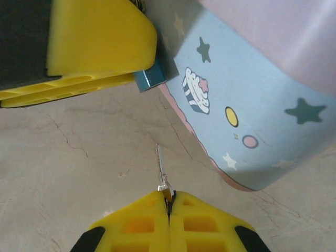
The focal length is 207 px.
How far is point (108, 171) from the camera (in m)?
0.159
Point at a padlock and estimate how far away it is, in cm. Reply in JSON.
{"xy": [152, 77], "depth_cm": 7.7}
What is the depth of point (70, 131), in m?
0.188
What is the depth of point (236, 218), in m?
0.069
